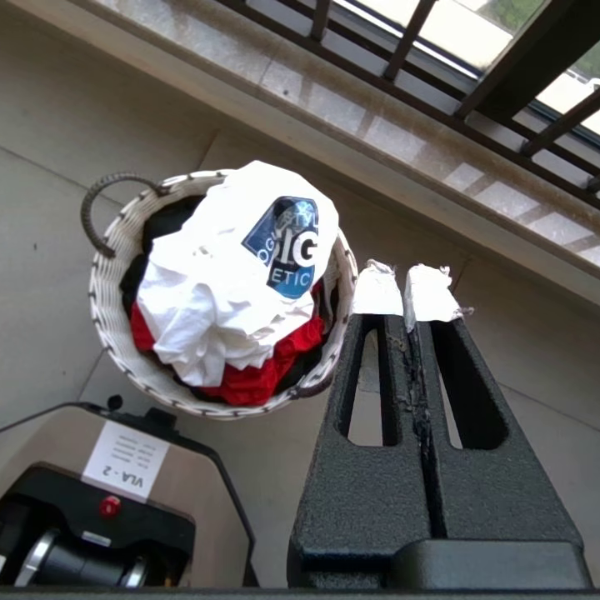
**Question:** Can you estimate how wide the white garment at (236, 269) actually is, in inches?
**Answer:** 8.4 inches.

**Question:** What depth would a depth sensor at the camera report for the round woven laundry basket, in inches?
**Answer:** 32.3 inches.

**Question:** Longest visible extent of the white garment at (236, 269), in inches?
**Answer:** 12.1 inches.

**Question:** What's the depth of the white garment at (236, 269) in this frame, in inches?
**Answer:** 26.9 inches.

